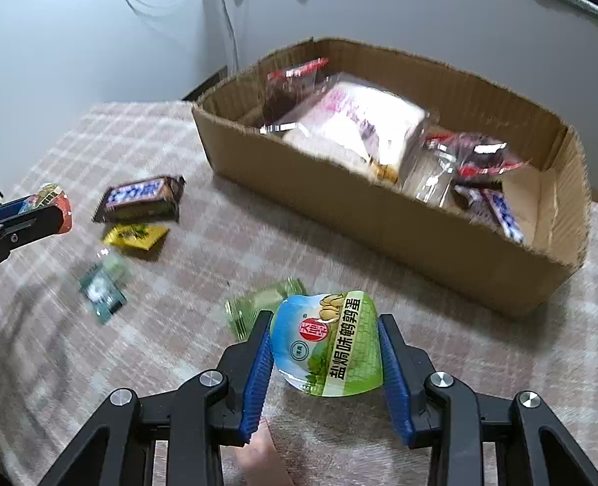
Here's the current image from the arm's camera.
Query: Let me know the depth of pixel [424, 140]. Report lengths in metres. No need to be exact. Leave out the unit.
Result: 0.22
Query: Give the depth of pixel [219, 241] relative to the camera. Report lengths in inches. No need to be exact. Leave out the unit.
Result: 8
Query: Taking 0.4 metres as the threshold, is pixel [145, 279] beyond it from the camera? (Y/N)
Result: N
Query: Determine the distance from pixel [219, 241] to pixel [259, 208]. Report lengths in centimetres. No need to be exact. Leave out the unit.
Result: 4
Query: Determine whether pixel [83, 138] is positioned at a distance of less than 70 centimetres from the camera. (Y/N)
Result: Y
